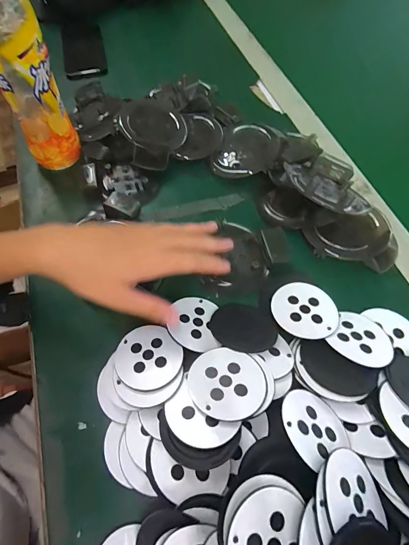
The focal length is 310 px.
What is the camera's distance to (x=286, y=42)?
56.02 inches

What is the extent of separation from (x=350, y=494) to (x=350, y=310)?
0.548ft

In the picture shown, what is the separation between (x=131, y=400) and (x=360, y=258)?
0.277m

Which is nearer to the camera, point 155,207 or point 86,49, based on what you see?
point 155,207

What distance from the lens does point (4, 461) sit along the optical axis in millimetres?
313

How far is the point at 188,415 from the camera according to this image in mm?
248

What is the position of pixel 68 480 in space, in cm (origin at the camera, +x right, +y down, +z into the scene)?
(-11.6, 17.5, 24.7)

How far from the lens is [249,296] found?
331 mm

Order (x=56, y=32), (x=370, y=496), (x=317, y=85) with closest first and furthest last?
(x=370, y=496), (x=56, y=32), (x=317, y=85)

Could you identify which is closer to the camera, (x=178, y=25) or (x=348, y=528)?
(x=348, y=528)

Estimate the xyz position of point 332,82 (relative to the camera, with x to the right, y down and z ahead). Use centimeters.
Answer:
(52.9, -81.2, 136.5)

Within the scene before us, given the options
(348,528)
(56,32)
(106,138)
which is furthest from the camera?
(56,32)

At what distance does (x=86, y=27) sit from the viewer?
1.727 ft

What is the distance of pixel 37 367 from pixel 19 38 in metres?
0.306

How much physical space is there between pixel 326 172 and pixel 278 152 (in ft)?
0.216

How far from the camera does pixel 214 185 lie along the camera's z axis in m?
0.399

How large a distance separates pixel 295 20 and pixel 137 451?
163.2cm

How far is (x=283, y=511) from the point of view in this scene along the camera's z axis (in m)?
0.204

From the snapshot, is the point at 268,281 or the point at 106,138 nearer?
the point at 268,281

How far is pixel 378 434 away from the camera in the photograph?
0.269 metres

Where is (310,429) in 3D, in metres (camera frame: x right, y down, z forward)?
(0.078, 0.120, 0.248)

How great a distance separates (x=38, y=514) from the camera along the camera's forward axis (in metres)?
0.307

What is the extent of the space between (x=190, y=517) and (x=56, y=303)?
216mm
